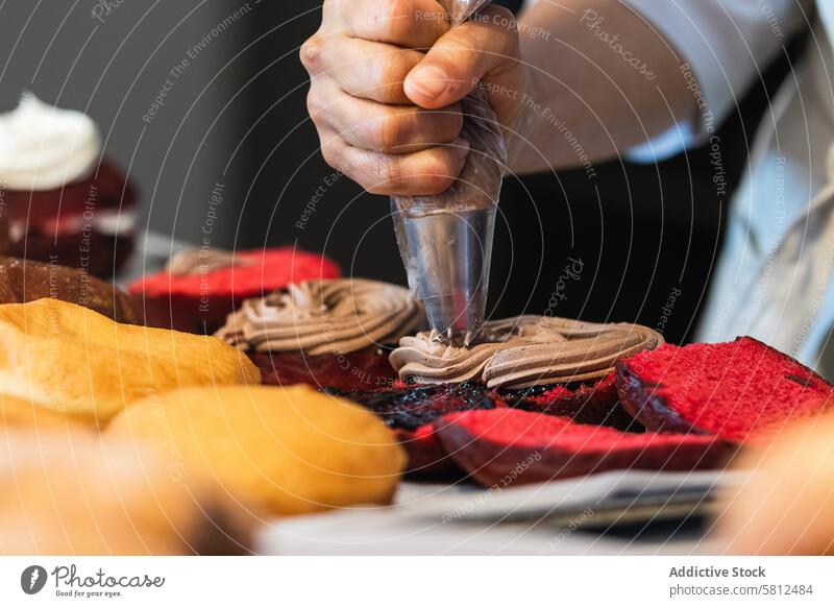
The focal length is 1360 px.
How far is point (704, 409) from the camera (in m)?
0.434
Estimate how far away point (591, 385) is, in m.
0.484
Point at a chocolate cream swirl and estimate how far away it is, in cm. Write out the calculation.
Position in the image: (524, 354)
Edges: (391, 362), (662, 341)
Size in pixels = √((662 − 391)² + (362 − 341)²) = 272 px
Actual size ≈ 9.9 cm
Depth = focal length × actual size ÷ size in pixels = 1360 × 9.9 ÷ 272 = 49.5 cm
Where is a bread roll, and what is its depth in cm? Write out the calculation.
Position in the image: (272, 444)
Edges: (116, 417), (401, 469)
Size in pixels = √((401 − 116)² + (469 − 417)²) = 290 px
Actual size ≈ 8.4 cm
Depth = focal length × actual size ÷ size in pixels = 1360 × 8.4 ÷ 290 = 39.4 cm
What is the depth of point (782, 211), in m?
0.606
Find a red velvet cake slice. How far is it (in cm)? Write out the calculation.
Position in the image: (563, 448)
Edges: (440, 442), (730, 455)
Size in pixels = √((730 − 440)² + (455 − 442)²) = 290 px
Actual size ≈ 8.7 cm
Depth = focal length × actual size ÷ size in pixels = 1360 × 8.7 ÷ 290 = 40.8 cm
